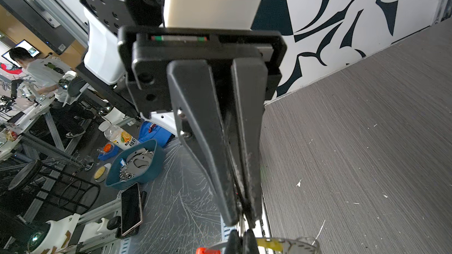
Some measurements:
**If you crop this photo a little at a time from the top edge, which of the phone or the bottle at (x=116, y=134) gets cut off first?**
The bottle

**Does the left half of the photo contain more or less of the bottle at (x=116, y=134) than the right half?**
More

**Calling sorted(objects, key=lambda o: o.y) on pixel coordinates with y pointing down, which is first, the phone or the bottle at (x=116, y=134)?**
The bottle

